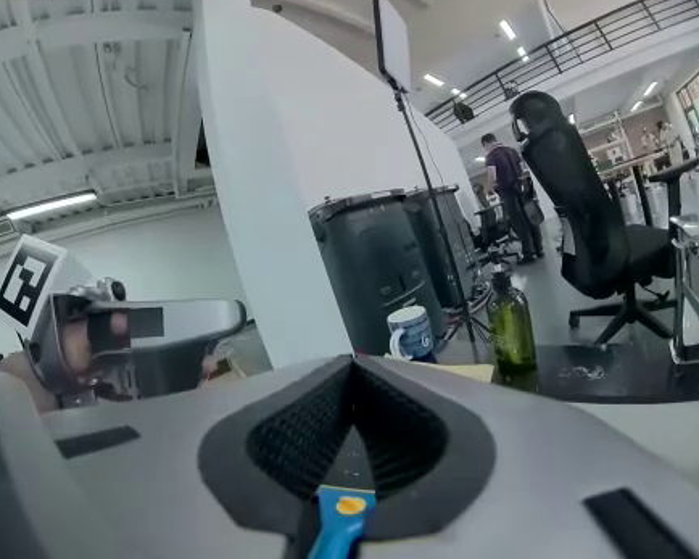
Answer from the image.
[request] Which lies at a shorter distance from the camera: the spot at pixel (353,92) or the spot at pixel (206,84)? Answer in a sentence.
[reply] I'd say the spot at pixel (206,84).
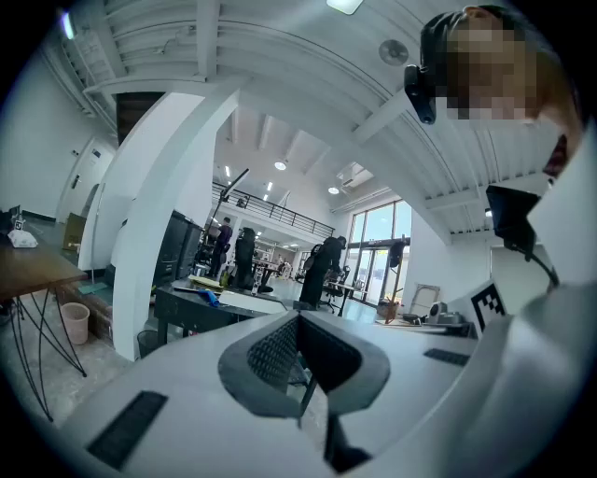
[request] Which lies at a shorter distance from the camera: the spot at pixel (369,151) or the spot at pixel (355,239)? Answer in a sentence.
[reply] I'd say the spot at pixel (369,151).
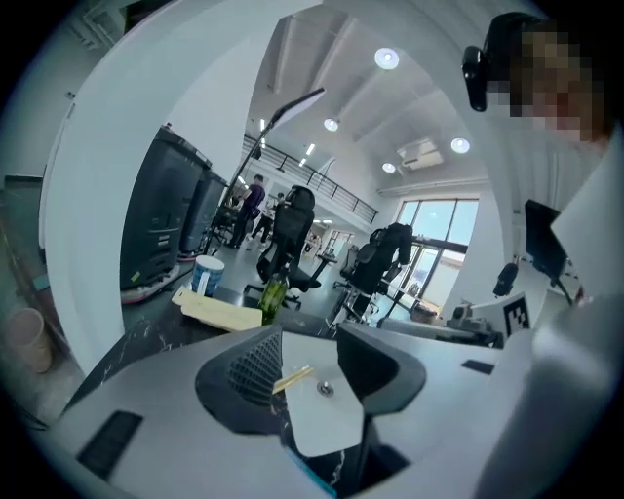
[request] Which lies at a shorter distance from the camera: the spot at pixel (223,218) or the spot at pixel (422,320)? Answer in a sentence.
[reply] I'd say the spot at pixel (223,218).
